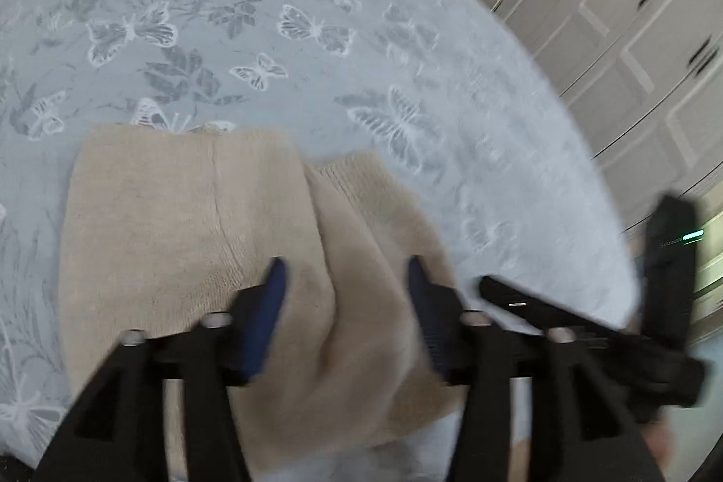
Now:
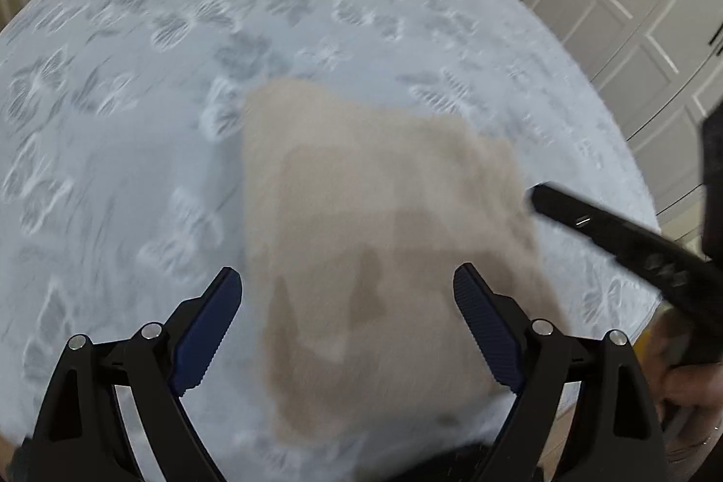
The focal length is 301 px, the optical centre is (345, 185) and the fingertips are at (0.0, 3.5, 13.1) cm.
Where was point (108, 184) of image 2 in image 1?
[35, 213]
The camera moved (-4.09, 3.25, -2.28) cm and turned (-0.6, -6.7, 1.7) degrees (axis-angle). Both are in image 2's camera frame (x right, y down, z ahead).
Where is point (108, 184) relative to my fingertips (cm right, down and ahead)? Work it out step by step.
Same point in image 1: (35, 213)
Lens distortion: too large to triangulate
Estimated depth ≈ 20.9 cm
Right of the camera ≈ -21.4 cm
Down from the camera ≈ -0.1 cm
From the fingertips = (right, down, depth) - fingertips = (-21.4, -0.1, 20.9) - (0.0, 3.5, 13.1) = (-21.4, -3.6, 7.8) cm
Between the fingers? no
